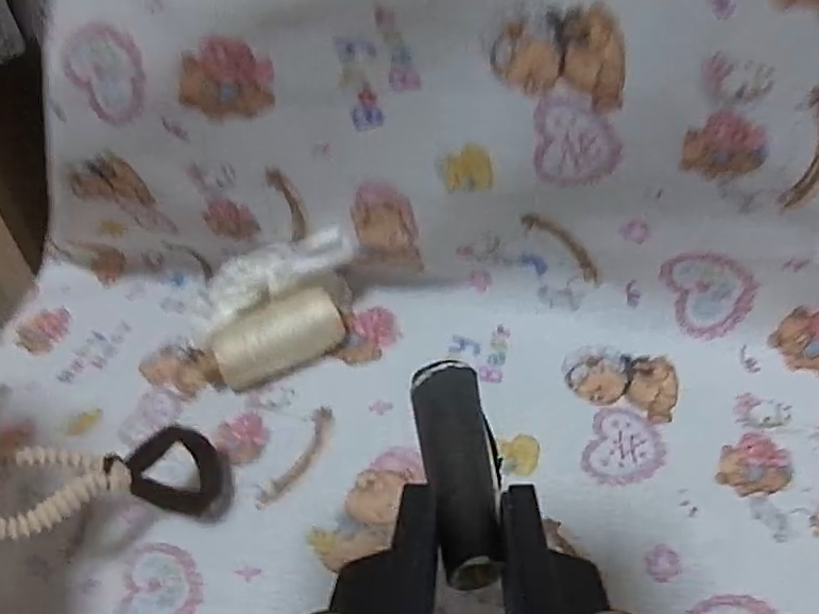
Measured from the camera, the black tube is 13.0 centimetres away.
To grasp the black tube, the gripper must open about 1.6 centimetres.
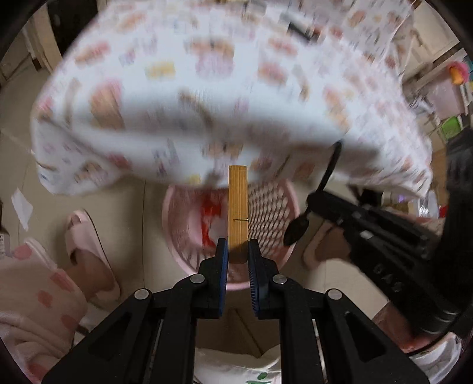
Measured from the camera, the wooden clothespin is 12.9 centimetres away.
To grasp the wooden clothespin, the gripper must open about 1.5 centimetres.
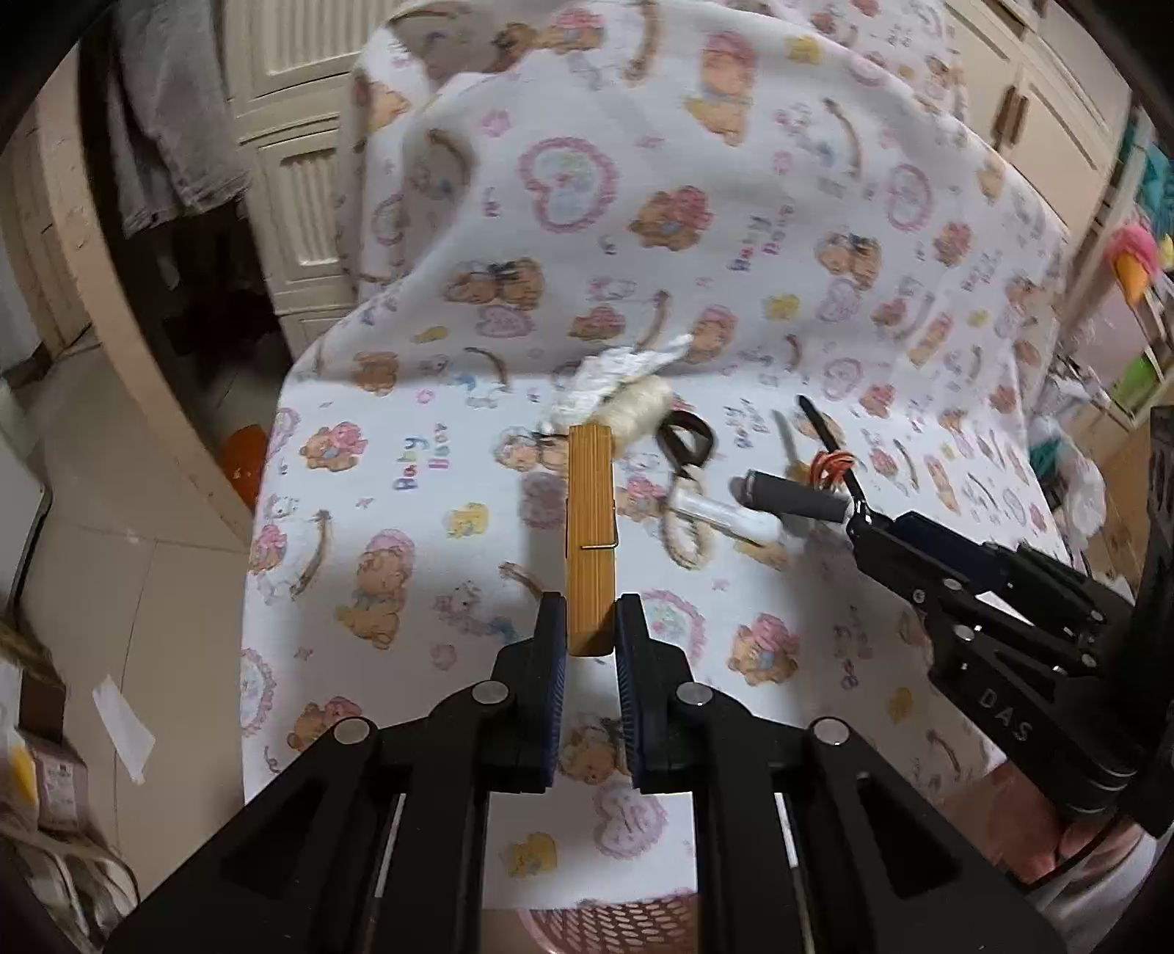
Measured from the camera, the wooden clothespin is 12.9 centimetres away.
